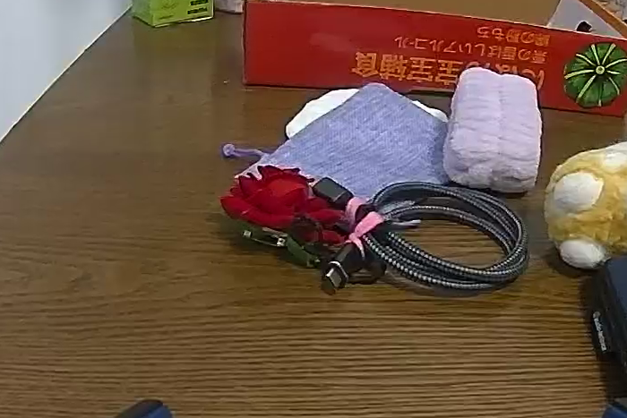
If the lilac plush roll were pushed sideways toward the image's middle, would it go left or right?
left

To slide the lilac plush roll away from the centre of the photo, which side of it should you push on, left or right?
left

